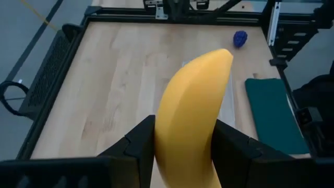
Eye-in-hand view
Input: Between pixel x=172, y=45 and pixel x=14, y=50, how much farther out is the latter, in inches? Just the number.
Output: 44.1
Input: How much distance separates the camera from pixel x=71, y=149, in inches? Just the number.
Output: 16.9
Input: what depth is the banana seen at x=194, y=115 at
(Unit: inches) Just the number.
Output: 3.0
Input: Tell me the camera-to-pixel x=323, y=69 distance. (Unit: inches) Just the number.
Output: 65.0
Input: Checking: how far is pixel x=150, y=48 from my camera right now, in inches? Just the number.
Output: 24.6
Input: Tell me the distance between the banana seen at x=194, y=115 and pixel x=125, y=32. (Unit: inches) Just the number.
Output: 26.3
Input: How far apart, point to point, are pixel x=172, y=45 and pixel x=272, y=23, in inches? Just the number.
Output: 15.0
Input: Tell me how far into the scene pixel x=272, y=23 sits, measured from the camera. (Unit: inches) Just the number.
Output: 24.7
